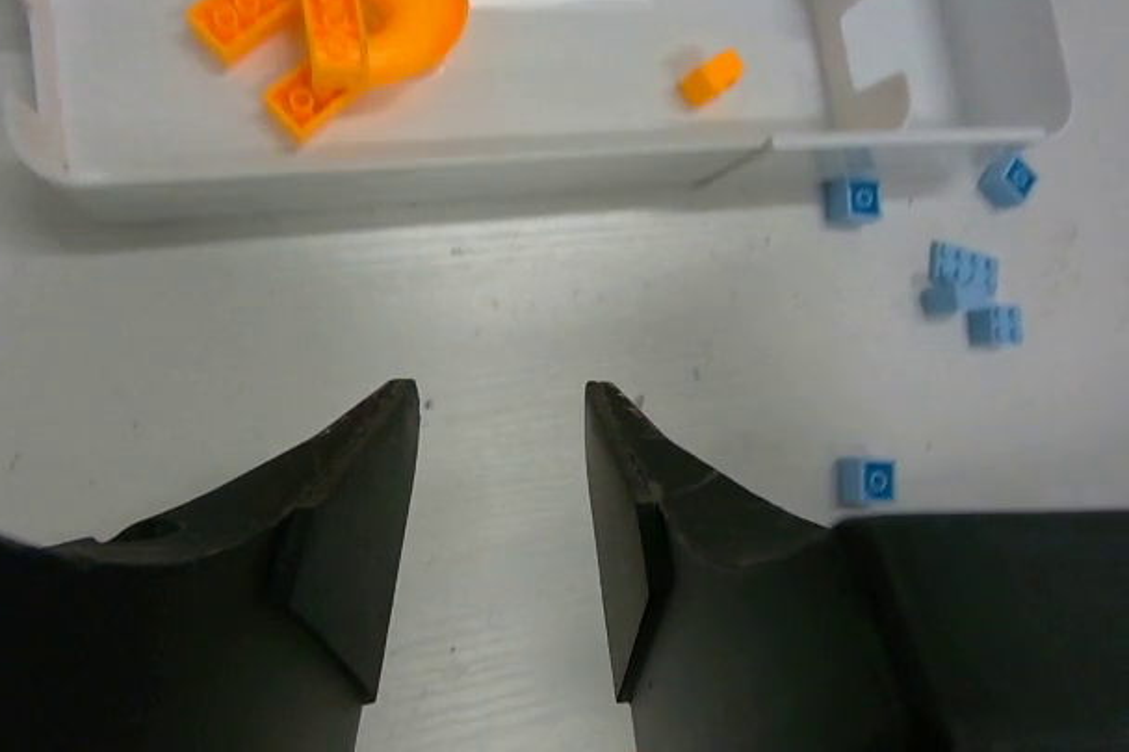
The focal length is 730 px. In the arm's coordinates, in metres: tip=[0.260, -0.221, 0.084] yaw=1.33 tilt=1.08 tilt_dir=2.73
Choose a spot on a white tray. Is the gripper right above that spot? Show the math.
White tray: pixel (888, 17)
Going straight down, the gripper lands at: (444, 411)
Offset right in the picture ≈ 0.177 m
Offset up in the picture ≈ 0.159 m
Picture right, in the arm's axes = (cos(yaw), sin(yaw)) = (cos(1.33), sin(1.33)) = (0.238, 0.971)
Picture up, in the arm's axes = (-sin(yaw), cos(yaw)) = (-0.971, 0.238)
Move = offset right · picture right + offset up · picture up = 0.177 · (0.238, 0.971) + 0.159 · (-0.971, 0.238) = (-0.112, 0.210) m
Target = tip + move = (0.260, -0.221) + (-0.112, 0.210) = (0.148, -0.011) m
Distance to move = √((-0.112)² + 0.210²) = 0.238 m
Lined up (within 0.02 m)? 0.238 ≥ 0.02, so no
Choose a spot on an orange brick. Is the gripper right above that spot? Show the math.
Orange brick: pixel (251, 8)
Going straight down, the gripper lands at: (444, 411)
Offset right in the picture ≈ -0.061 m
Offset up in the picture ≈ 0.115 m
Picture right, in the arm's axes = (cos(yaw), sin(yaw)) = (cos(1.33), sin(1.33)) = (0.238, 0.971)
Picture up, in the arm's axes = (-sin(yaw), cos(yaw)) = (-0.971, 0.238)
Move = offset right · picture right + offset up · picture up = -0.061 · (0.238, 0.971) + 0.115 · (-0.971, 0.238) = (-0.126, -0.032) m
Target = tip + move = (0.260, -0.221) + (-0.126, -0.032) = (0.134, -0.253) m
Distance to move = √((-0.126)² + (-0.032)²) = 0.130 m
Lined up (within 0.02 m)? 0.130 ≥ 0.02, so no
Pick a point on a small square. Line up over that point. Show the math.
Small square: pixel (866, 481)
Going straight down, the gripper lands at: (444, 411)
Offset right in the picture ≈ 0.150 m
Offset up in the picture ≈ -0.025 m
Picture right, in the arm's axes = (cos(yaw), sin(yaw)) = (cos(1.33), sin(1.33)) = (0.238, 0.971)
Picture up, in the arm's axes = (-sin(yaw), cos(yaw)) = (-0.971, 0.238)
Move = offset right · picture right + offset up · picture up = 0.150 · (0.238, 0.971) + (-0.025) · (-0.971, 0.238) = (0.060, 0.140) m
Target = tip + move = (0.260, -0.221) + (0.060, 0.140) = (0.320, -0.081) m
Distance to move = √(0.060² + 0.140²) = 0.152 m
Already lined up (within 0.02 m)? 0.152 ≥ 0.02, so no
